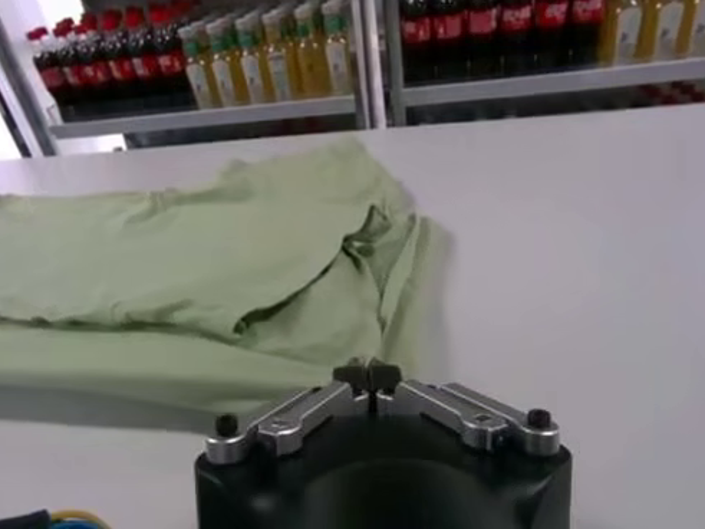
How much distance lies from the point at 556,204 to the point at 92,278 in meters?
0.40

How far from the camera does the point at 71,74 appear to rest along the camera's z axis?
1.23 metres

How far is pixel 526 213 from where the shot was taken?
39.6 cm

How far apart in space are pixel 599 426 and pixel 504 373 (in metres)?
0.05

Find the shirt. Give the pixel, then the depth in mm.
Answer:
(151,259), 410 mm

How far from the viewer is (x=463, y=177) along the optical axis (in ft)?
1.54

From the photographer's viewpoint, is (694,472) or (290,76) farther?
(290,76)

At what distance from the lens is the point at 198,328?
12.28 inches

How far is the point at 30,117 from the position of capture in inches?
79.23

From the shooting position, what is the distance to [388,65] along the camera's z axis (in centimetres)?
106.4

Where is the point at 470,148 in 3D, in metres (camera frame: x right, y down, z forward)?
(0.131, -0.128, 0.528)

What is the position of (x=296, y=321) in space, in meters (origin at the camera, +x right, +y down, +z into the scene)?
(-0.037, 0.037, 0.311)

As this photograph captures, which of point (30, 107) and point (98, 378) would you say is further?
point (30, 107)

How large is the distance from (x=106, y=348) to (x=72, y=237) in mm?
222

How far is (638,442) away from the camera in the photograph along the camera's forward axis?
212mm

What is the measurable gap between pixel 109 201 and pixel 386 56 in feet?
2.40

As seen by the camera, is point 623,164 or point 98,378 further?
point 623,164

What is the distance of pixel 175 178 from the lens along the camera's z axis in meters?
0.58
